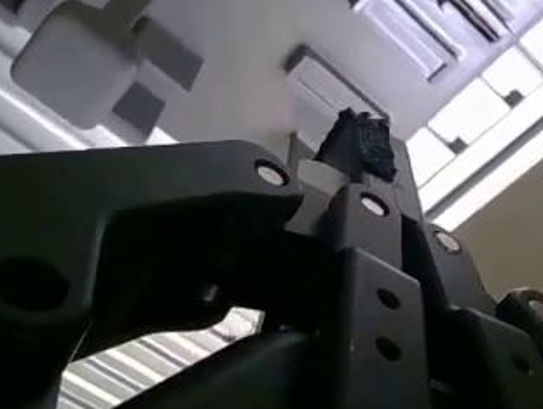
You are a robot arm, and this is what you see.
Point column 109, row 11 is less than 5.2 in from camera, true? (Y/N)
N
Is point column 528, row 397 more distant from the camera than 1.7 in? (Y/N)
Y
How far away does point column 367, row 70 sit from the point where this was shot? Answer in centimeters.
34.0 cm
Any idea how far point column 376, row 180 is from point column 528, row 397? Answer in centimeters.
6.0 cm
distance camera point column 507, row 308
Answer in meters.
0.109 m
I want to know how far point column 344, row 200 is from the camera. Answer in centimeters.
11.5 cm
